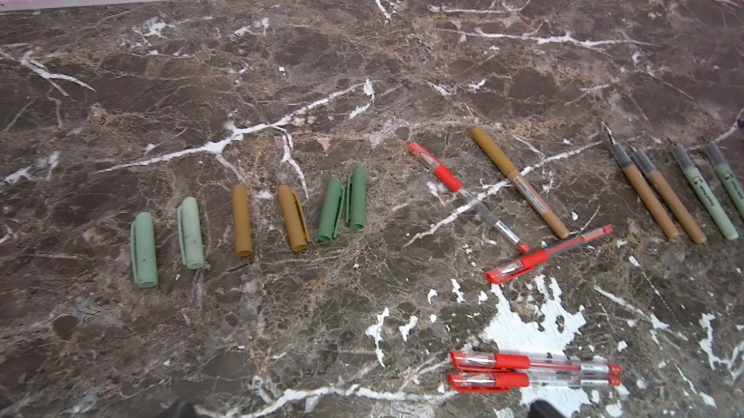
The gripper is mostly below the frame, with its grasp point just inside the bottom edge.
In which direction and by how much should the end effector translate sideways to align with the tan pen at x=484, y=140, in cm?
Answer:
right 13.3
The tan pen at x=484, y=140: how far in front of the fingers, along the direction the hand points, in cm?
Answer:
29.9
